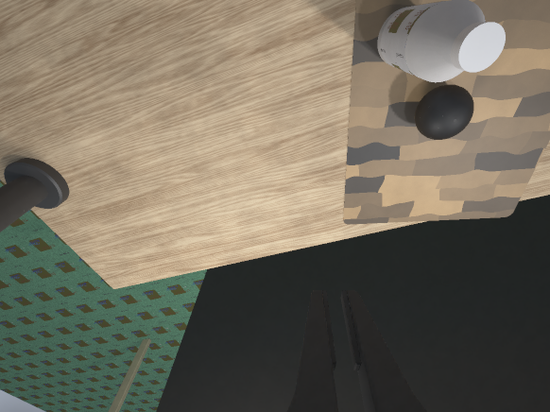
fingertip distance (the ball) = 319 mm
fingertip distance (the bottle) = 227 mm
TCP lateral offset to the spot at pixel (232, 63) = 94 mm left
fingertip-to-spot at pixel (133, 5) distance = 416 mm
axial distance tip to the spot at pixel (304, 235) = 332 mm
